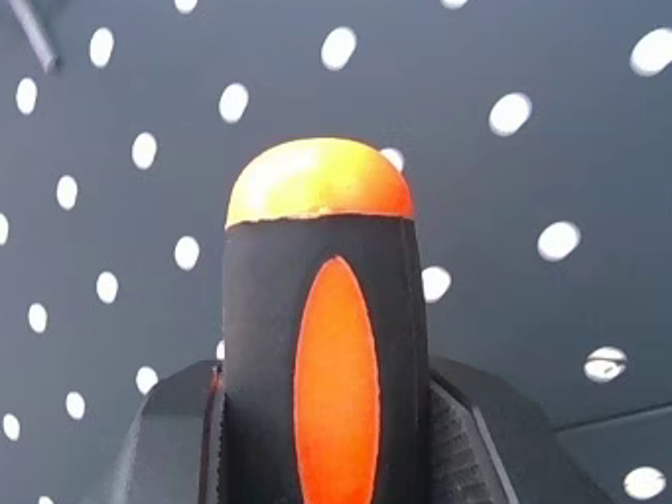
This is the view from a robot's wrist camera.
viewer distance to the orange-and-black screwdriver seen at (314, 211) = 8 centimeters
the spot at (487, 467) distance from lens = 7 centimeters
larger camera distance the spot at (276, 274) or the spot at (182, 40) = the spot at (182, 40)
distance from camera to the spot at (655, 398) = 14 centimeters
